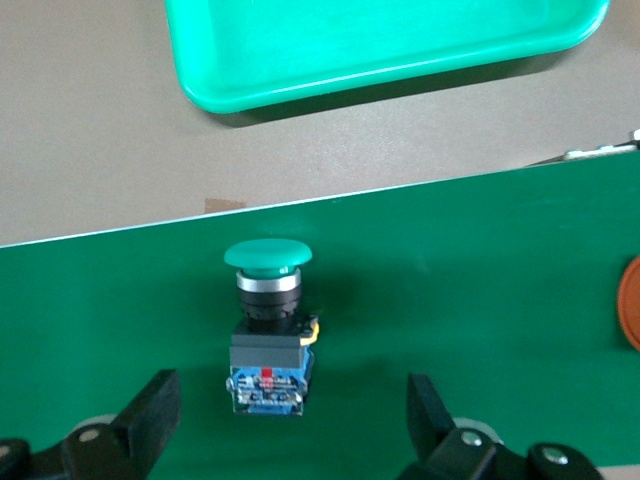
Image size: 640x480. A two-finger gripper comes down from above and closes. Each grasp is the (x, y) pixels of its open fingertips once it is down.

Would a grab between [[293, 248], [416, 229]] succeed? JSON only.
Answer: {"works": false, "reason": "finger_hits_object"}

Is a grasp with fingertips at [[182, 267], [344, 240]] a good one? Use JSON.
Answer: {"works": false, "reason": "slips"}

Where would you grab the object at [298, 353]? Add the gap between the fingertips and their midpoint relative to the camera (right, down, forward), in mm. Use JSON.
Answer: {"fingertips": [[221, 325], [337, 310]], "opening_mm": 58, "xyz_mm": [-21, 37, 188]}

